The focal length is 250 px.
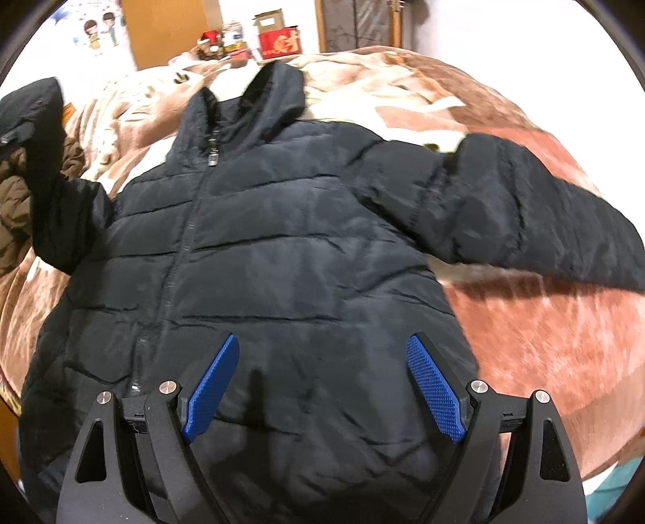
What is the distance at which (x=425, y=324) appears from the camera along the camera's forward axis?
14.3 cm

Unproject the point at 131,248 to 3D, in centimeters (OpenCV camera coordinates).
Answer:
(-22.9, -2.8, 23.4)

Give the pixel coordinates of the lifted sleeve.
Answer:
[38, 134]

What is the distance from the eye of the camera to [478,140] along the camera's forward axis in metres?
0.191

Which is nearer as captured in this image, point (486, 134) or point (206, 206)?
point (486, 134)

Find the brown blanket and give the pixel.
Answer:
(544,322)

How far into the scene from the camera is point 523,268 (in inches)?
6.20

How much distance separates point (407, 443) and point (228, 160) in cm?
34.7

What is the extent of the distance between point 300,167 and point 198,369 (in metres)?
0.236

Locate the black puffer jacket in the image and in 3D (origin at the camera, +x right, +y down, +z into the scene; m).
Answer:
[282,257], at (-0.031, -0.010, 0.196)

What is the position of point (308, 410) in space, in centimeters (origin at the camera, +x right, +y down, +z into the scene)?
(-0.7, 7.7, 12.1)

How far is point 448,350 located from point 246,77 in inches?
28.22

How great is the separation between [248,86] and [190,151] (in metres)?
0.183

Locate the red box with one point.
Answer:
[280,42]

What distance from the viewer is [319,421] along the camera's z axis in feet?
0.382

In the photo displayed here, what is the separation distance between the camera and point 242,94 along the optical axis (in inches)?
14.71

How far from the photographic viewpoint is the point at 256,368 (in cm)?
13.9

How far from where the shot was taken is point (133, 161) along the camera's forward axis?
44.0 centimetres

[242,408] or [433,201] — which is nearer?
[242,408]

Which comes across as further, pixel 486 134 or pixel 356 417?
pixel 486 134

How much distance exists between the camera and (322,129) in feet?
0.918
